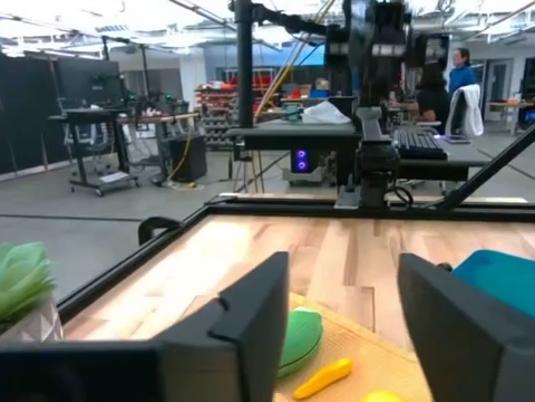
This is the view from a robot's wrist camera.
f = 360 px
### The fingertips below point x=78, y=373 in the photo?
No.

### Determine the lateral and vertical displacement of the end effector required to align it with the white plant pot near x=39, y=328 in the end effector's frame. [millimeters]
The gripper should go 181 mm to the left and 94 mm down.

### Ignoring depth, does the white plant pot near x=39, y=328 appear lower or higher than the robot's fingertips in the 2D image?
In the 2D image, the white plant pot near x=39, y=328 appears lower than the robot's fingertips.

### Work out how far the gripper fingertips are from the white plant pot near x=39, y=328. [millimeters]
221 mm in a straight line.

